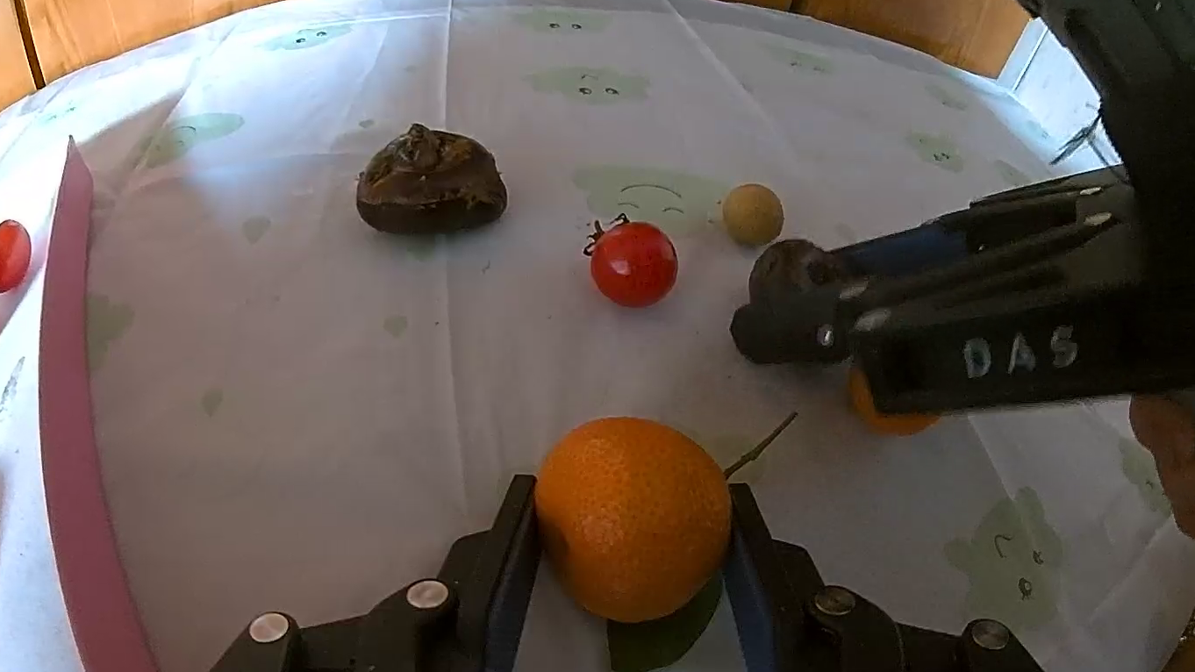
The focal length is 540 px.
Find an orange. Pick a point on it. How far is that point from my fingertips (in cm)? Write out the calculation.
Where the fingertips would meet: pixel (625, 492), depth ≈ 13.1 cm
Orange: pixel (628, 499), depth ≈ 9.4 cm
Forward = object depth − fingertip depth = 9.4 − 13.1 = -3.7 cm
Right of the fingertips ≈ 0.1 cm
Down from the fingertips ≈ -0.8 cm
Distance = √(forward² + right² + down²) = √((-3.7)² + 0.1² + (-0.8)²) = 3.8 cm
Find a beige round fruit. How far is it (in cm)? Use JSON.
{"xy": [750, 206], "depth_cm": 18.8}
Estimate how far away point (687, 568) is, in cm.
9.2
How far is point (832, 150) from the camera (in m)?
0.267
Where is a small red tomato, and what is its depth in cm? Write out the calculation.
Location: (633, 258)
Opposite edges: (591, 264), (676, 264)
Span in the image = 676 − 591 = 85 px
Real span ≈ 2.5 cm
Distance = focal length × real span ÷ span in the image = 540 × 2.5 ÷ 85 = 15.9 cm
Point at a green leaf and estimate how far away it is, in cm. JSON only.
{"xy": [647, 646], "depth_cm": 10.7}
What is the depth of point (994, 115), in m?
0.433
